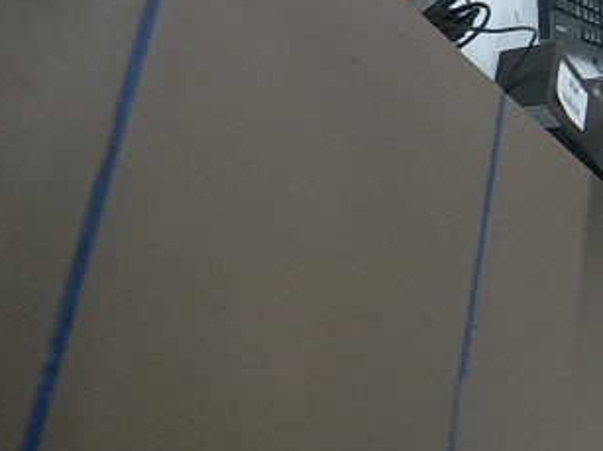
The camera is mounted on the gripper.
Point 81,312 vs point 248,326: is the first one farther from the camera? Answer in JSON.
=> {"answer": false}
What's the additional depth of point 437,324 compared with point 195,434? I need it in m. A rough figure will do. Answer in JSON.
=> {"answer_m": 0.20}
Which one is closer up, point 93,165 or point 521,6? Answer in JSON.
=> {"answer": "point 93,165"}
